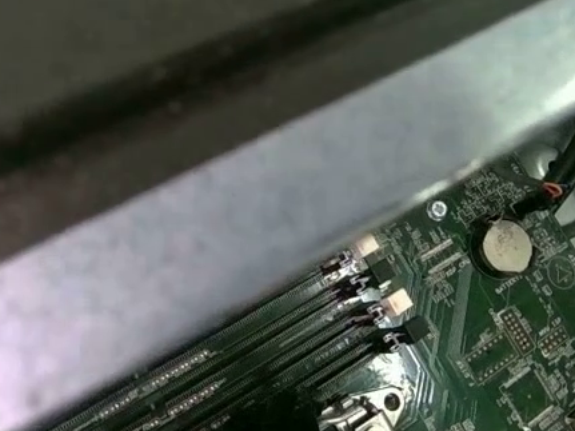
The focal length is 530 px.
The picture puts the surface at (459, 291) at a depth of 7.7 inches.
The z-distance from the camera to the surface at (346, 304) is 7.0 inches.
The z-distance from the camera to the surface at (340, 324) is 7.0 inches.
The surface at (470, 248) lies at roughly 7.9 inches from the camera.
The distance between the camera and the surface at (527, 392) comes out to 7.5 inches.
